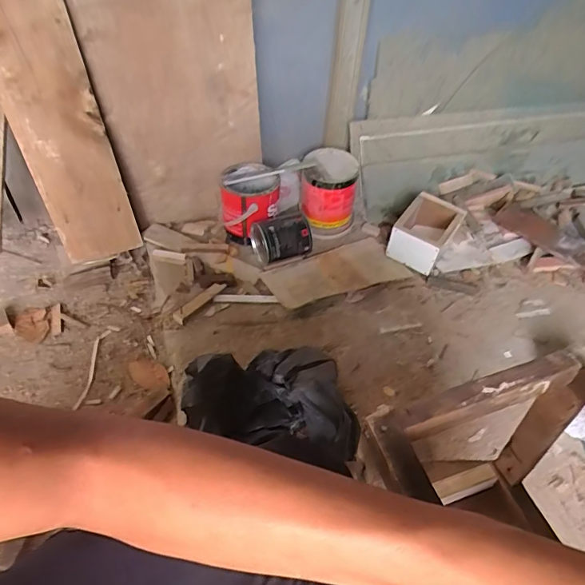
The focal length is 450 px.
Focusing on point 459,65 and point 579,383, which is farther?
point 459,65

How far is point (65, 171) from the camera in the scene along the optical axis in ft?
3.32

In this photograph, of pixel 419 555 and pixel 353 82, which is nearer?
pixel 419 555

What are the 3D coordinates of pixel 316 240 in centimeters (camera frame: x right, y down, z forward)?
(6.5, -13.7, 118.9)

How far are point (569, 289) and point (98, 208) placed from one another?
1.17 meters

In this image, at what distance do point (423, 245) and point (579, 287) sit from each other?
0.41m

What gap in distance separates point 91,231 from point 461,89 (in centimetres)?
109.6

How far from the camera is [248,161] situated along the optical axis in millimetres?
1198

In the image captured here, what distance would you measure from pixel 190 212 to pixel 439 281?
68.4 centimetres

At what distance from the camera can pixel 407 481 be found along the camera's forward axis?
0.979 feet

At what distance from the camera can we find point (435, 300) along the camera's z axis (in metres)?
1.07

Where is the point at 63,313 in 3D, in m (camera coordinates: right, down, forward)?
(-0.529, 0.049, 1.031)

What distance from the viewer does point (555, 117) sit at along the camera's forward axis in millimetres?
1411

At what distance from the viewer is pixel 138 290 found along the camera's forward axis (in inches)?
42.91

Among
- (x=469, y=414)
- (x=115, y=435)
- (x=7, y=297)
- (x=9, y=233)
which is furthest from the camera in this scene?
(x=9, y=233)

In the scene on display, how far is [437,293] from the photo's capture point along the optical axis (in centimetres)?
108.7

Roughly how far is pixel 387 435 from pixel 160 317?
78.2cm

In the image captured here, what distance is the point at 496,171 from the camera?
1342mm

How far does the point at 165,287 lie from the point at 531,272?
0.92 m

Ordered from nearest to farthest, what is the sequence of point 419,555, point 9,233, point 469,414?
1. point 419,555
2. point 469,414
3. point 9,233

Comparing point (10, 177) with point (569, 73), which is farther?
point (569, 73)

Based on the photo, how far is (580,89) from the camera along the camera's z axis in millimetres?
1404

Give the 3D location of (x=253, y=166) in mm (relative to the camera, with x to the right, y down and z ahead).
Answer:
(-102, -331, 1173)
